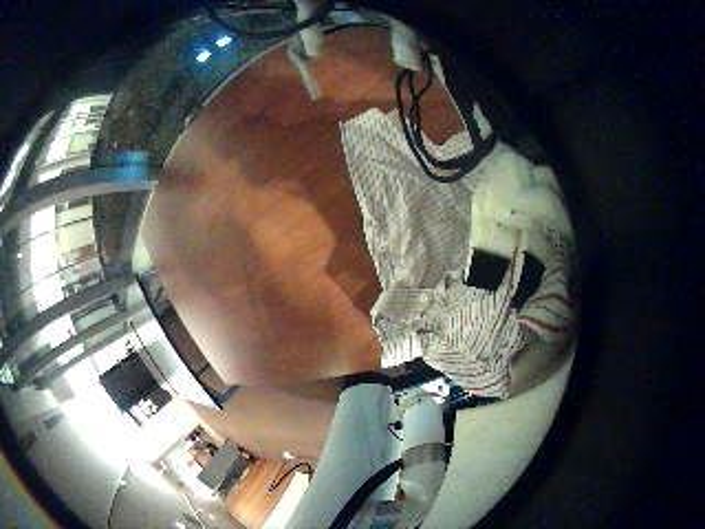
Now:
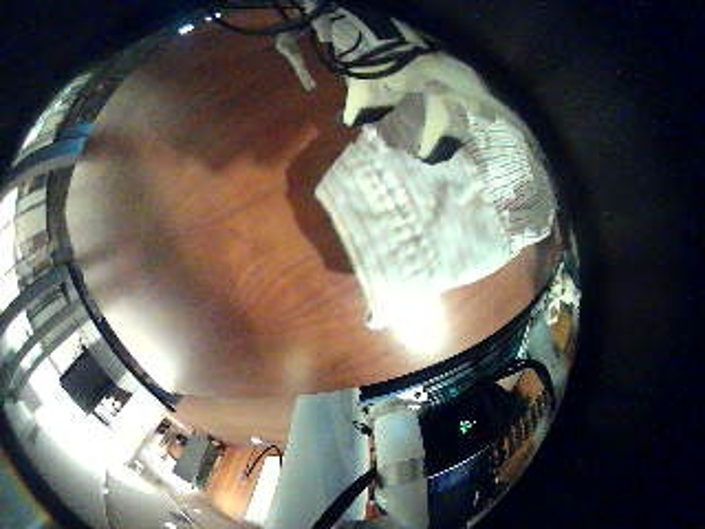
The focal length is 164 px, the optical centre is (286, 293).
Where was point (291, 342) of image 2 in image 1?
[339, 328]
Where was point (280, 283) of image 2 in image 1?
[333, 290]
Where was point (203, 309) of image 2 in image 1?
[283, 308]
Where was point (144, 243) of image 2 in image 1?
[242, 265]
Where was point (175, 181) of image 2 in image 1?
[269, 231]
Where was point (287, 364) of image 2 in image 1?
[335, 346]
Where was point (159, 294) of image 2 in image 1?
[250, 299]
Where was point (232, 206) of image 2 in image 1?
[307, 248]
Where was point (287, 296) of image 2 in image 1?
[337, 298]
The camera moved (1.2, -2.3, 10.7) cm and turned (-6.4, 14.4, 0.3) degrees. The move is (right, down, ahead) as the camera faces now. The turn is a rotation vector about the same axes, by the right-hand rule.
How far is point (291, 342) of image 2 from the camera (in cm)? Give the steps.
Same point in image 1: (339, 328)
Lens distortion: small
Without the rotation = (339, 328) rotated by (6.4, -14.4, -0.3) degrees = (296, 308)
Disparity in y = 308 - 342 = -34 px
Pixels from centre = 308 - 293 = 15 px
Depth = (focal length * move down - pixels from centre * move ahead) / disparity = (164 * (-2.3) - 15 * 10.7) / (-34) = (-377.2 - 160.5) / (-34) = -537.7 / (-34) = 15.8 cm
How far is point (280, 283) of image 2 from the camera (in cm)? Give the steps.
Same point in image 1: (333, 290)
Lens distortion: small
Without the rotation = (333, 290) rotated by (6.4, -14.4, -0.3) degrees = (291, 272)
Disparity in x = 291 - 280 = 11 px
Pixels from centre = 291 - 286 = 5 px
Depth = (focal length * move right - pixels from centre * move ahead) / disparity = (164 * 1.2 - 5 * 10.7) / 11 = (196.8 - 53.5) / 11 = 143.3 / 11 = 13.0 cm
